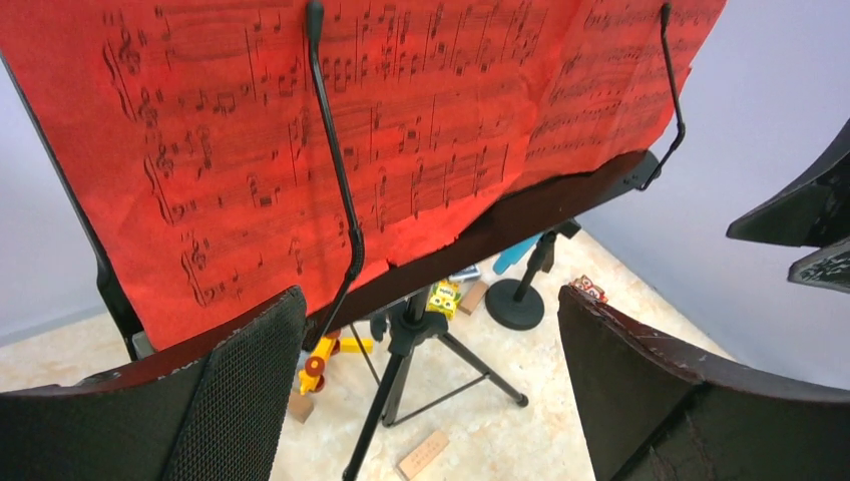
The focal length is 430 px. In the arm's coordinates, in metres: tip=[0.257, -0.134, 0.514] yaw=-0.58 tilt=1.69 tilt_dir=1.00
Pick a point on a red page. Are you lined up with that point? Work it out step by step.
Red page: at (494, 94)
Spot straight below the gripper: below the image
Offset right in the image ≈ 0.028 m
Offset up in the image ≈ 0.112 m
Image right, in the arm's axes = (cos(yaw), sin(yaw)) = (cos(-0.58), sin(-0.58)) = (0.836, -0.548)
Image up, in the arm's axes = (-sin(yaw), cos(yaw)) = (0.548, 0.836)
Move = offset right * image right + offset up * image up = 0.028 * (0.836, -0.548) + 0.112 * (0.548, 0.836) = (0.085, 0.078) m
Target = tip + move = (0.257, -0.134) + (0.085, 0.078) = (0.342, -0.056) m
Distance to move = sqrt(0.085^2 + 0.078^2) = 0.115 m
Lined up (within 0.02 m)? 0.115 >= 0.02, so no
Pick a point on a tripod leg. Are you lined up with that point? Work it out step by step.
Tripod leg: at (447, 338)
Spot straight below the gripper: below the image
Offset right in the image ≈ 0.059 m
Offset up in the image ≈ 0.180 m
Image right, in the arm's axes = (cos(yaw), sin(yaw)) = (cos(-0.58), sin(-0.58)) = (0.836, -0.548)
Image up, in the arm's axes = (-sin(yaw), cos(yaw)) = (0.548, 0.836)
Move = offset right * image right + offset up * image up = 0.059 * (0.836, -0.548) + 0.180 * (0.548, 0.836) = (0.148, 0.118) m
Target = tip + move = (0.257, -0.134) + (0.148, 0.118) = (0.405, -0.016) m
Distance to move = sqrt(0.148^2 + 0.118^2) = 0.189 m
Lined up (within 0.02 m)? 0.189 >= 0.02, so no
